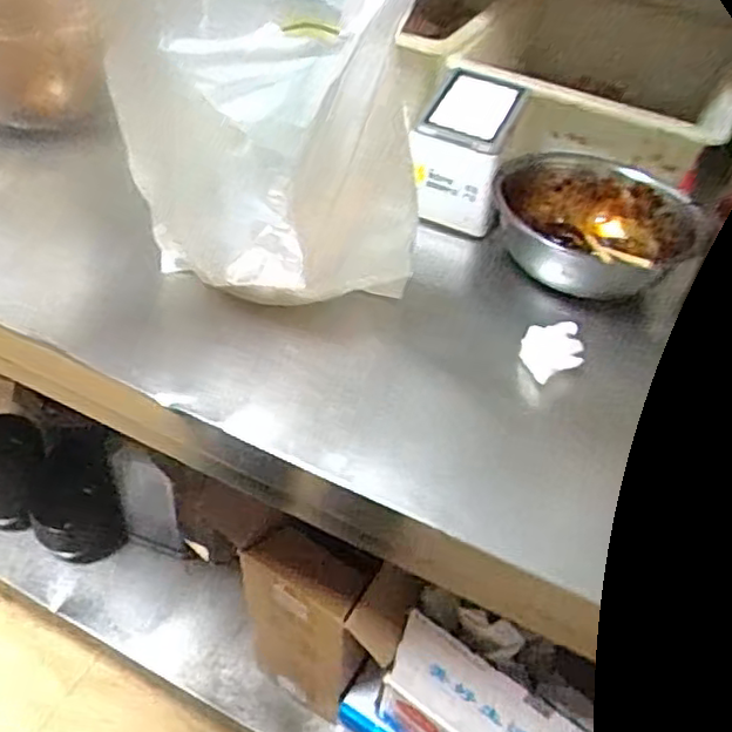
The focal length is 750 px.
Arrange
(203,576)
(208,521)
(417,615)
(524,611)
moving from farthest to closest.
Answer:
(203,576) → (208,521) → (417,615) → (524,611)

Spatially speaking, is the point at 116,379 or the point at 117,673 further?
the point at 117,673

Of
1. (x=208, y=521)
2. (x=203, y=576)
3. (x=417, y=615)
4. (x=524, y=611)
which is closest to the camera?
(x=524, y=611)

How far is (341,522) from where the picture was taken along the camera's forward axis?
501 mm

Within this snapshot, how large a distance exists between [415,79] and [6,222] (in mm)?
455

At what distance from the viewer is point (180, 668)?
3.350ft

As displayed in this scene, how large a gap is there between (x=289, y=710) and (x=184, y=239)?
2.281ft

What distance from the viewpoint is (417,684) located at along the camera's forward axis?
2.493 ft

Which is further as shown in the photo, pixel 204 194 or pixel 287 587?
pixel 287 587

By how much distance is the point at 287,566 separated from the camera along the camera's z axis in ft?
2.60

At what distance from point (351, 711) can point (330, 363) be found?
52.3 centimetres

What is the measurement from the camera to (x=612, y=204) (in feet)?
2.38

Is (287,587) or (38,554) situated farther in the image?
(38,554)

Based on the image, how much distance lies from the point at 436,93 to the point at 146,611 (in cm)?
79.1

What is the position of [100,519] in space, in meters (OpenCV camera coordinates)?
(-0.383, 0.221, 1.080)

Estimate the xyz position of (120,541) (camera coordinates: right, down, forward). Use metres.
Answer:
(-0.355, 0.254, 1.082)

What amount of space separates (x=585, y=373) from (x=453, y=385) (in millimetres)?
115

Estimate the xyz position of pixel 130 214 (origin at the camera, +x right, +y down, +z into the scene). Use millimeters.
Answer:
(-242, -156, 770)

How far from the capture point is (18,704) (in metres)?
1.11

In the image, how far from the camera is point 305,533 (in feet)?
2.67

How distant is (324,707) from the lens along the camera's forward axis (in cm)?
98.1

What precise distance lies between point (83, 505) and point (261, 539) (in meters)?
0.40

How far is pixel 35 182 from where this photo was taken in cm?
76.2
